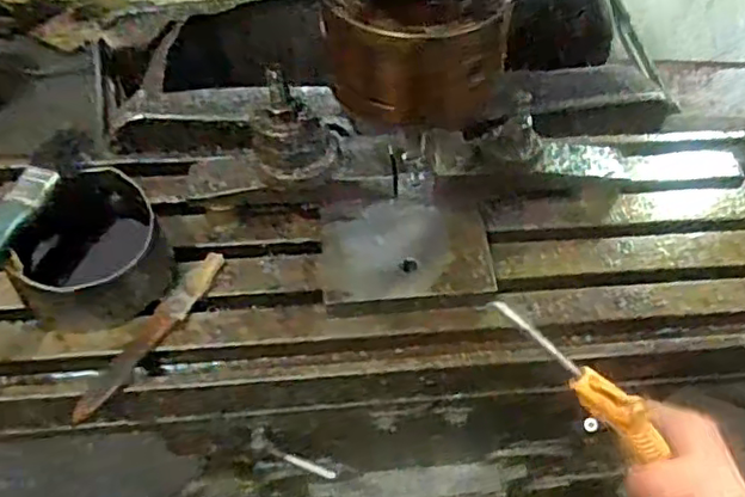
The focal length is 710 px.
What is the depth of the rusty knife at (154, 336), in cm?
51.1
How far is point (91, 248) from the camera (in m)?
0.49
